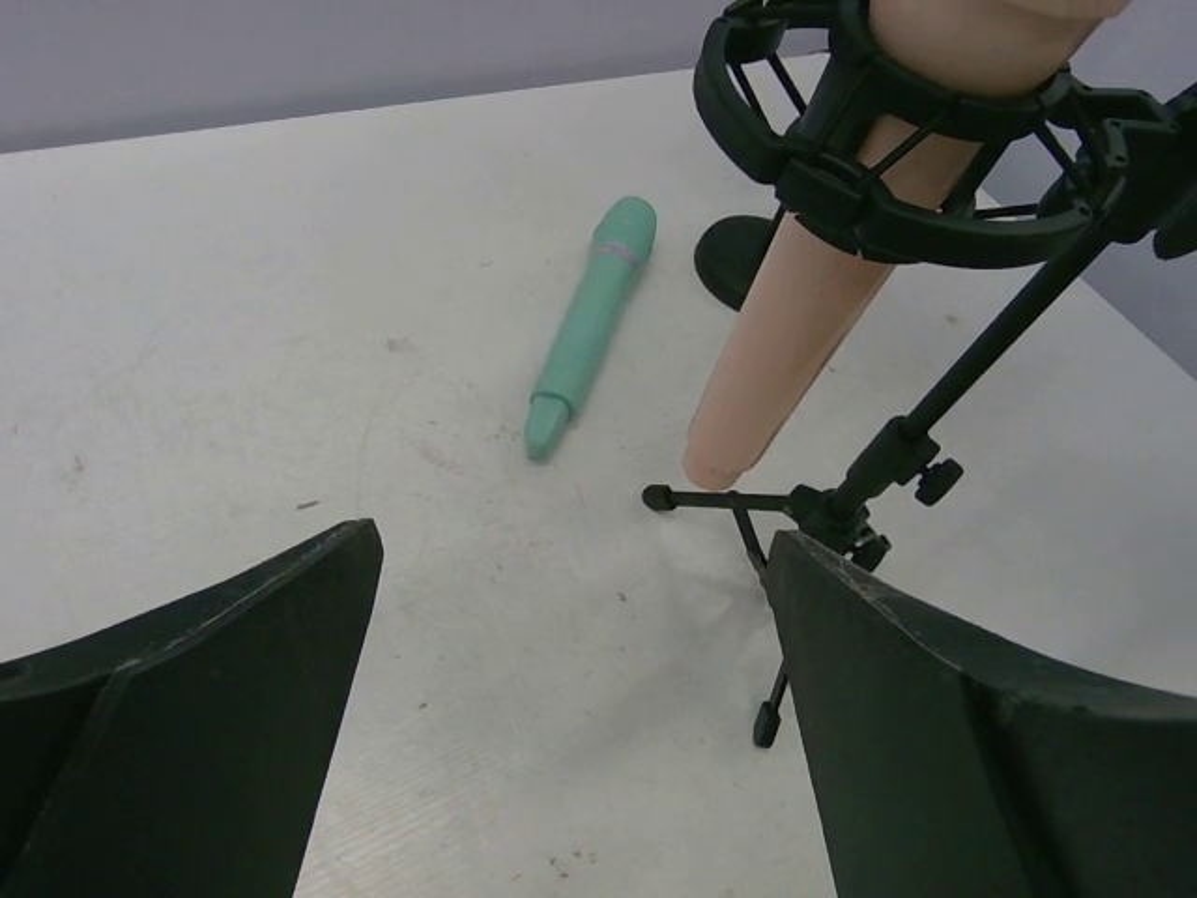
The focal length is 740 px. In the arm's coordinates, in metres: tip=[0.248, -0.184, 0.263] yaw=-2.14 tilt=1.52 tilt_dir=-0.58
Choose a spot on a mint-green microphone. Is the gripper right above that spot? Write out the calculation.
Mint-green microphone: at (621, 247)
Spot straight below the gripper: (482, 795)
Offset right in the picture ~ 0.057 m
Offset up in the picture ~ 0.356 m
Picture right, in the arm's axes = (cos(yaw), sin(yaw)) = (cos(-2.14), sin(-2.14)) = (-0.539, -0.842)
Picture up, in the arm's axes = (-sin(yaw), cos(yaw)) = (0.842, -0.539)
Move = offset right * picture right + offset up * picture up = 0.057 * (-0.539, -0.842) + 0.356 * (0.842, -0.539) = (0.269, -0.240) m
New position = tip + move = (0.248, -0.184) + (0.269, -0.240) = (0.517, -0.424) m
Distance to move = sqrt(0.269**2 + (-0.240)**2) = 0.361 m
Lined up (within 0.02 m)? 0.361 >= 0.02, so no
